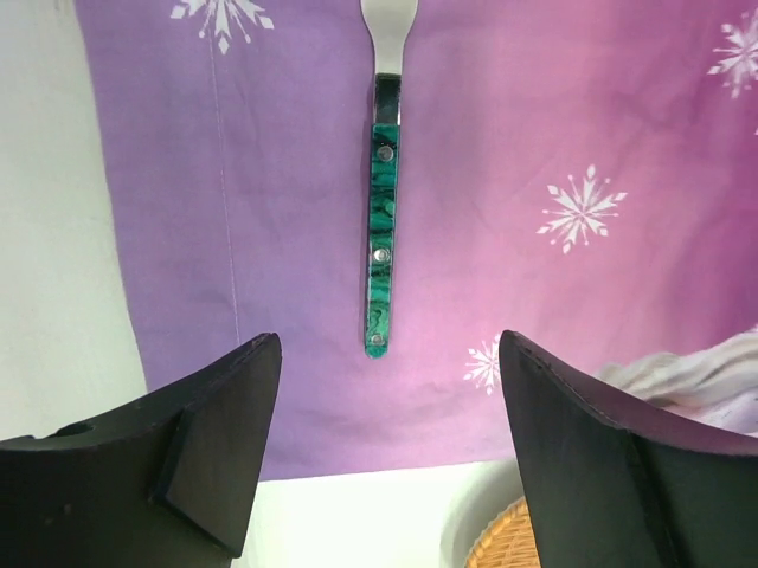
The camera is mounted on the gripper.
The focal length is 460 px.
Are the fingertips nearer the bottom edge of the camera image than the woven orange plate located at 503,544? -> no
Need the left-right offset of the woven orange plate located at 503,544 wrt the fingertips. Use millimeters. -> 77 to the right
